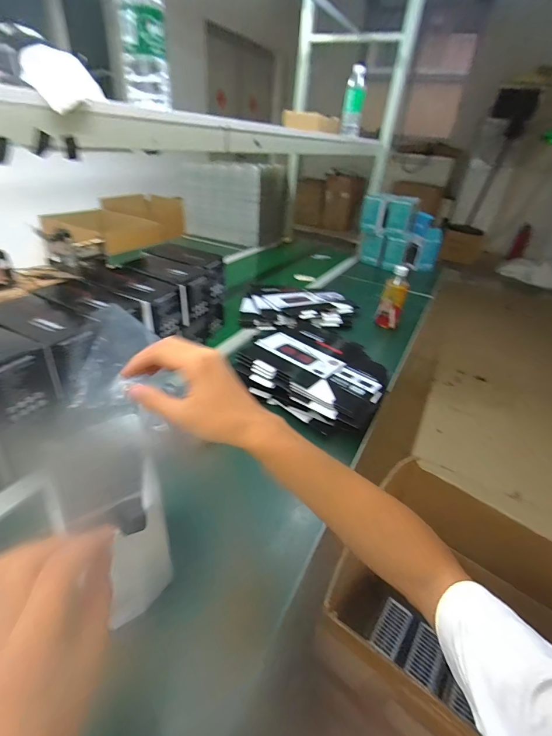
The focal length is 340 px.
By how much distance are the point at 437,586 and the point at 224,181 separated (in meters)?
2.000

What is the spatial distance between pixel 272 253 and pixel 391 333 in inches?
44.54

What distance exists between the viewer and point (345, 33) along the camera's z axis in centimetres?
169.5

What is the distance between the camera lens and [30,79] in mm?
407

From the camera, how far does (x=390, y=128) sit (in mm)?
1673

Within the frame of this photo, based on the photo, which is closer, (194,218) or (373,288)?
(373,288)

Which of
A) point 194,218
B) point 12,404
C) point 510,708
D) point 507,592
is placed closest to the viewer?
point 510,708

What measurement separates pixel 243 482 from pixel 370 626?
0.702 m

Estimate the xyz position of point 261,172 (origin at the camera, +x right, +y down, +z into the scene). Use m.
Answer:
(-0.071, -0.973, 1.714)

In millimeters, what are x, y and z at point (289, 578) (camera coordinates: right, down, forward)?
(20, 300, 491)

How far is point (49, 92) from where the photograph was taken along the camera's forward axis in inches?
16.31

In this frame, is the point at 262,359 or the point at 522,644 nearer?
the point at 522,644

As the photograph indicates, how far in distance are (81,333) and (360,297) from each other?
3.903 ft

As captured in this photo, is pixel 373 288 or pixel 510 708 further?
pixel 373 288

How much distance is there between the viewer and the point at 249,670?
44.4 centimetres

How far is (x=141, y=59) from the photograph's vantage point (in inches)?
20.87

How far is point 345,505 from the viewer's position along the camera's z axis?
0.347m

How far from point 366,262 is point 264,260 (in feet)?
1.966

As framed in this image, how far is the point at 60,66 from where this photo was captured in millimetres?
436

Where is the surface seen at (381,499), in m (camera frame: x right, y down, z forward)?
(0.110, 0.136, 0.357)

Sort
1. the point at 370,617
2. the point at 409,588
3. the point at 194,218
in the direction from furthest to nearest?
the point at 194,218
the point at 370,617
the point at 409,588

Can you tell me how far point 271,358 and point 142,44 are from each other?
571 millimetres

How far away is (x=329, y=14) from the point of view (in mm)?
1636
